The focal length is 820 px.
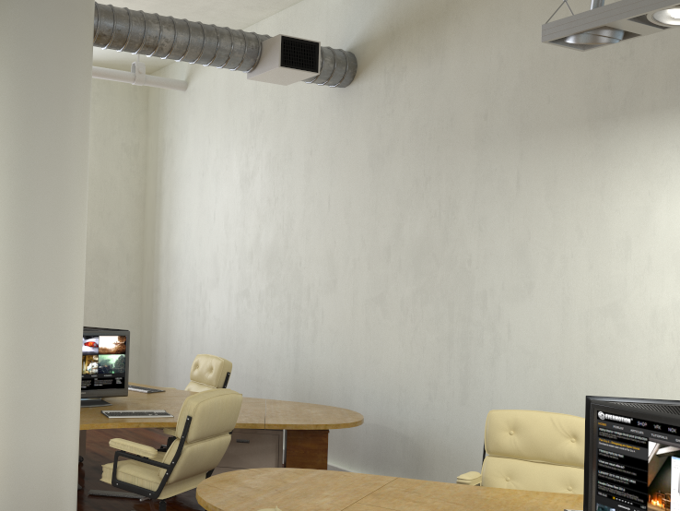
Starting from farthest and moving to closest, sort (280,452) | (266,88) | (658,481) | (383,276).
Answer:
1. (266,88)
2. (383,276)
3. (280,452)
4. (658,481)

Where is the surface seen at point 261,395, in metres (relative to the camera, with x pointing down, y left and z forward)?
(1.40, 0.78, 8.26)

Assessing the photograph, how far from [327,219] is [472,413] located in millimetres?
2234

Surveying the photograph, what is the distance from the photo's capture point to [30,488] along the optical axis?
2.99 meters

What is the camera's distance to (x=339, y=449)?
731 cm

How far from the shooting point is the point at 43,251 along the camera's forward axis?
303 cm

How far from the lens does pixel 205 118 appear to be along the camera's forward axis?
9386 mm

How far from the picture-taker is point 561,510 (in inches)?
154

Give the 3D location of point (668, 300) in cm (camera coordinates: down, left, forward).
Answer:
(26, -180, 522)

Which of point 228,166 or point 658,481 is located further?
point 228,166

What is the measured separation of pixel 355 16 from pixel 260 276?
104 inches

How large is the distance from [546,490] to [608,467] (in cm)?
165

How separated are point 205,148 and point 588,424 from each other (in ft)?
21.7

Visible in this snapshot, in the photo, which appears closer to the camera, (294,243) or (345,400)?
(345,400)

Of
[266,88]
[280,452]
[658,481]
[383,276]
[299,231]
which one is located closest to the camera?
[658,481]

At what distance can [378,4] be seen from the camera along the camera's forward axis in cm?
721

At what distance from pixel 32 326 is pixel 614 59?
159 inches

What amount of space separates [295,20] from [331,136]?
4.43 ft

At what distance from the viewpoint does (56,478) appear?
3.07m

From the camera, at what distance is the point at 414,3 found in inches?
271

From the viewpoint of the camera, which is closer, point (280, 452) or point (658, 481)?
point (658, 481)

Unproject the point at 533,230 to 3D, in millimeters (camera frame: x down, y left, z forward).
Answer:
(-167, -1239, 5932)

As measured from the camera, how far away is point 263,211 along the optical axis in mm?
8376
